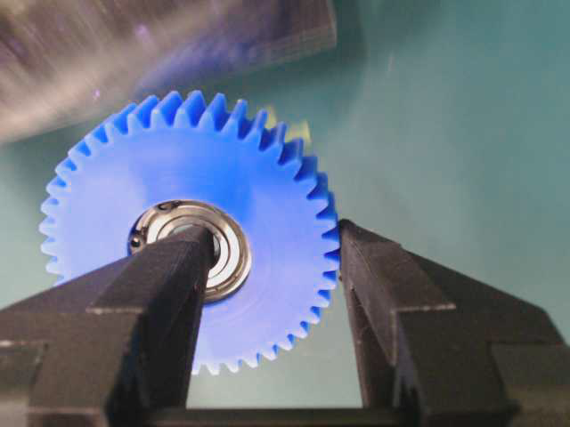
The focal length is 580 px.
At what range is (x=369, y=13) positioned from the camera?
209mm

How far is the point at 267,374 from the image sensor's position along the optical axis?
289 mm

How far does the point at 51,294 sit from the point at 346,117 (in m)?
0.155

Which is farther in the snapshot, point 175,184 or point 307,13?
point 307,13

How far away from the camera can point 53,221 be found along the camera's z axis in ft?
0.520

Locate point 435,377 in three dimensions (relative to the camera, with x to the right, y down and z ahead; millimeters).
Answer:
(22, 22, 81)

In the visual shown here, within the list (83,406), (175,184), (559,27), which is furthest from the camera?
(559,27)

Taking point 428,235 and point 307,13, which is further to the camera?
point 428,235

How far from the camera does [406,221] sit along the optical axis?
0.249 meters

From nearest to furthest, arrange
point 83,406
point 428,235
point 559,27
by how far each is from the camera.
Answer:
point 83,406 < point 559,27 < point 428,235

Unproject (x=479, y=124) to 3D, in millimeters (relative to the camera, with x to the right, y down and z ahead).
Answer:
(78, -38, 229)

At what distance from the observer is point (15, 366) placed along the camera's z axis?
7.8 centimetres

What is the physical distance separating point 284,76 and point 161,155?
0.293 ft

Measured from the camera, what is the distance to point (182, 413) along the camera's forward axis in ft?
0.260

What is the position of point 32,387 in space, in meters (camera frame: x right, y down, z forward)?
(-0.033, 0.022, 0.078)

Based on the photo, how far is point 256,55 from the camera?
21.6cm

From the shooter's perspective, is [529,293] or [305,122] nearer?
[305,122]

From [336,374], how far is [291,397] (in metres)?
0.027

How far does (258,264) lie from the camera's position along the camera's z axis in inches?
6.19

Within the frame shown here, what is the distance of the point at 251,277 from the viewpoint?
0.522 feet

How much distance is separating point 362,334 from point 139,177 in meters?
0.068

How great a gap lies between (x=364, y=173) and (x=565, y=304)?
0.406ft

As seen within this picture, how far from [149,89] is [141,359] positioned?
0.147 metres
